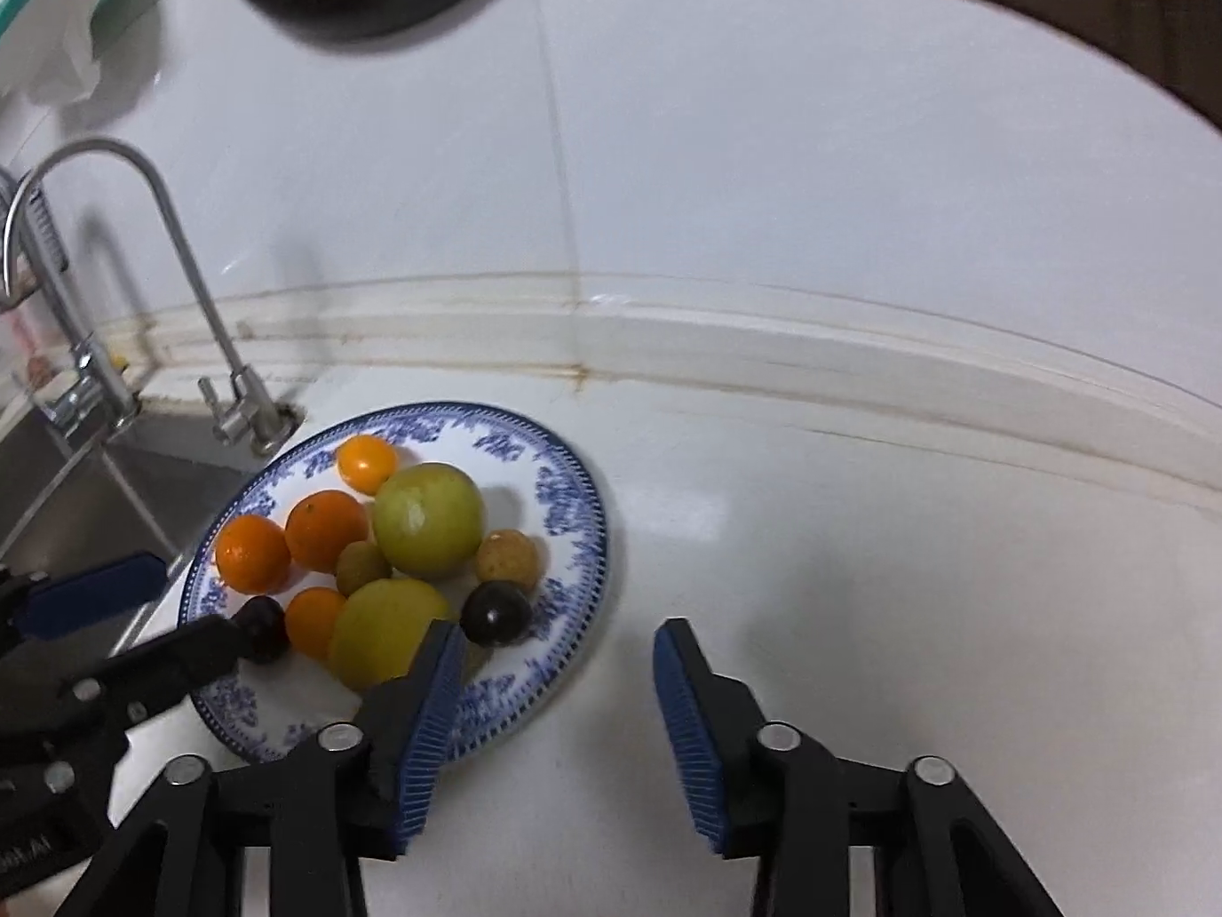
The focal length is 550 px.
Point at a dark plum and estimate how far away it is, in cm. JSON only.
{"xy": [494, 613], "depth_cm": 19.2}
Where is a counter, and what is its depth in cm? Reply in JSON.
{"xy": [905, 586], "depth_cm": 20.3}
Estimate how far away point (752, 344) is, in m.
0.288
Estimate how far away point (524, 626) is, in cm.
19.4
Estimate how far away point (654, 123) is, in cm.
23.0
